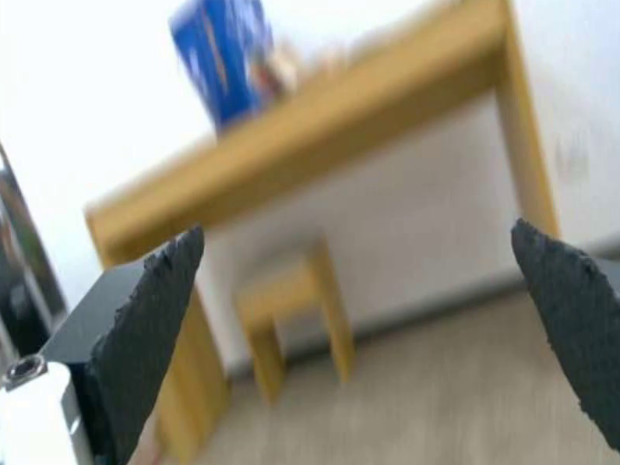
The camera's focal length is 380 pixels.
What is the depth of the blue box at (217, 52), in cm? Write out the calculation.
Physical span ~ 28.1 cm
Opposite edges: (183, 64), (271, 35)
Apparent span = sqrt((271 - 183)**2 + (64 - 35)**2) = 93 px
Distance from the camera = focal length * physical span / apparent span = 380 * 28.1 / 93 = 114.8 cm
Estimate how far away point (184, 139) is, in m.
1.680
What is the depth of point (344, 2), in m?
1.373
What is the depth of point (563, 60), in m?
1.230
